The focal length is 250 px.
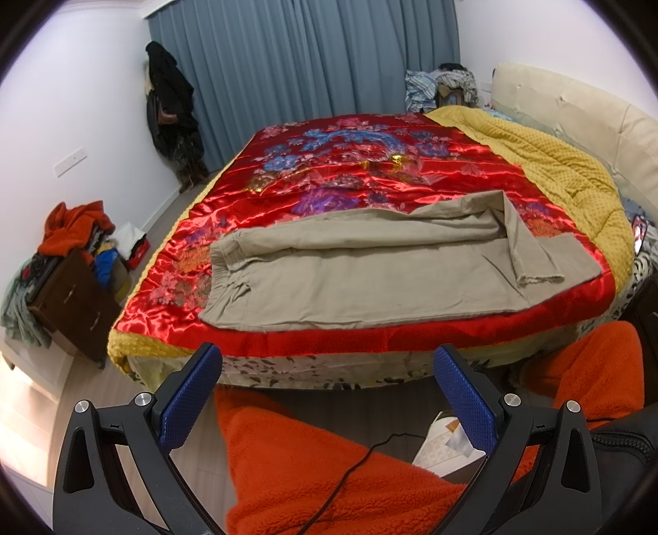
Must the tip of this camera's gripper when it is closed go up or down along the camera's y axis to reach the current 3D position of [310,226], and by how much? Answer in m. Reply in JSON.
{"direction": "up", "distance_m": 0.138}

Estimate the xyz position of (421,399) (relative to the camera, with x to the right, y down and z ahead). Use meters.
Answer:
(0.301, 0.401, 0.687)

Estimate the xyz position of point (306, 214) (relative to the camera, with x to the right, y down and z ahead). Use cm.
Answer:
(-4.9, -14.7, 63.1)

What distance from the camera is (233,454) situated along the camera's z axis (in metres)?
0.305

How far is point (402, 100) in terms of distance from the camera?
1996mm

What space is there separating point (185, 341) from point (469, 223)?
2.083 ft

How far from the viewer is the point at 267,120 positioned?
2.309 meters

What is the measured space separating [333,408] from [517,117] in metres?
1.889

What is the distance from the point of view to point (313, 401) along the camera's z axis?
2.435 ft

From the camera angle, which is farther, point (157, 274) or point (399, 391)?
point (399, 391)

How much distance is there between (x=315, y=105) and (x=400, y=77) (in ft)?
3.017

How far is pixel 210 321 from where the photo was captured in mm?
406

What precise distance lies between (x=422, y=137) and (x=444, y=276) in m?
0.969

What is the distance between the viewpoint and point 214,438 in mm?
614

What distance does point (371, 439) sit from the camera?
24.66 inches

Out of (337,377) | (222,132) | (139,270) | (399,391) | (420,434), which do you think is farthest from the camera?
(222,132)

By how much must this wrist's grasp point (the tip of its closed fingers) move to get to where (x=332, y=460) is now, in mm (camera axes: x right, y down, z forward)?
(9, 196, 119)

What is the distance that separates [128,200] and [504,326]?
258.5 cm

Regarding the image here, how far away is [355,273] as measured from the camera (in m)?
0.451

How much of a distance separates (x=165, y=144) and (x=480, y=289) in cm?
279.7

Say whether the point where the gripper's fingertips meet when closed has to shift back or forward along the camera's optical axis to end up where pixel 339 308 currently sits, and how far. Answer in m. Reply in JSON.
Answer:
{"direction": "forward", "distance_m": 0.261}

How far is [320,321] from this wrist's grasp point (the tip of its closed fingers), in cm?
24.8

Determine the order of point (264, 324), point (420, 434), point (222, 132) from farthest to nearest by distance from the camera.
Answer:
point (222, 132) > point (420, 434) > point (264, 324)

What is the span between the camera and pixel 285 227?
1.781 ft

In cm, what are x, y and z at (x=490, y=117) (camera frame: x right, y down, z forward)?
(91.0, -86.0, 98.2)

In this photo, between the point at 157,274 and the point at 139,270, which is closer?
the point at 157,274

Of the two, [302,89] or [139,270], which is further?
[302,89]
